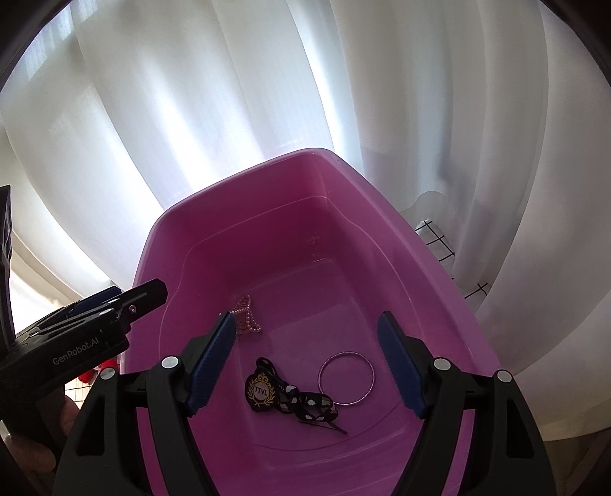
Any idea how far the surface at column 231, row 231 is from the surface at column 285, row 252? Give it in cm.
9.1
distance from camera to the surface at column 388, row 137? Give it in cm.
25.4
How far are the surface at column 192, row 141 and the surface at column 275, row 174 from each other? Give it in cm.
12.5
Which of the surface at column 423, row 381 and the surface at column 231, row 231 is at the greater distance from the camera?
surface at column 231, row 231
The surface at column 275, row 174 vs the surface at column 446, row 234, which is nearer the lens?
surface at column 275, row 174
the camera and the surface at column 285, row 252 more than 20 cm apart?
yes
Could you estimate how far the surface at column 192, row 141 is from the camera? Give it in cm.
25.8
